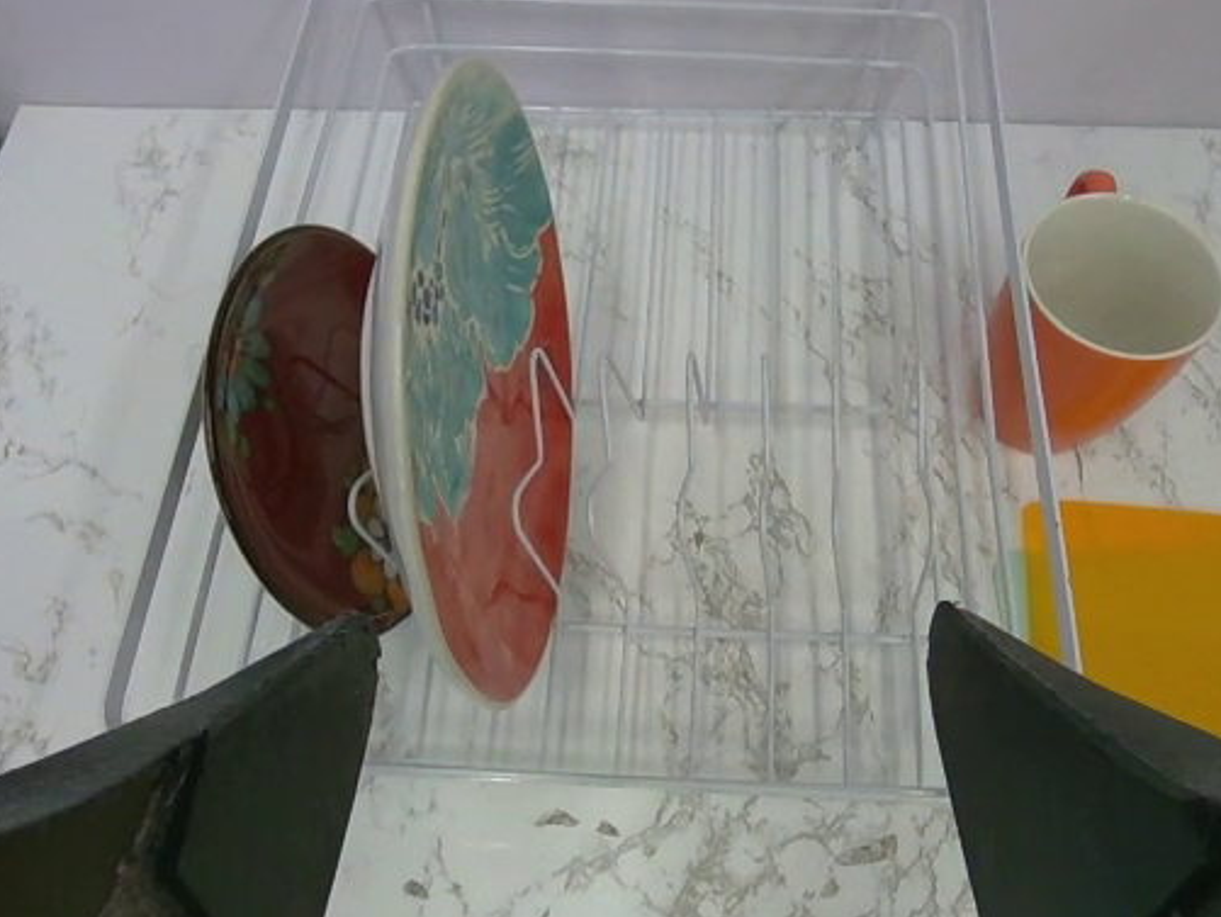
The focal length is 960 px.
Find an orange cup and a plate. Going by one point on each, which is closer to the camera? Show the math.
Orange cup: pixel (1124, 285), depth ≈ 41.2 cm
Plate: pixel (465, 404), depth ≈ 33.3 cm
Comparison: 33.3 < 41.2
Closer to the camera: plate
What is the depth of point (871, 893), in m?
0.378
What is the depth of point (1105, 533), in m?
0.439
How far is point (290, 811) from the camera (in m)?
0.114
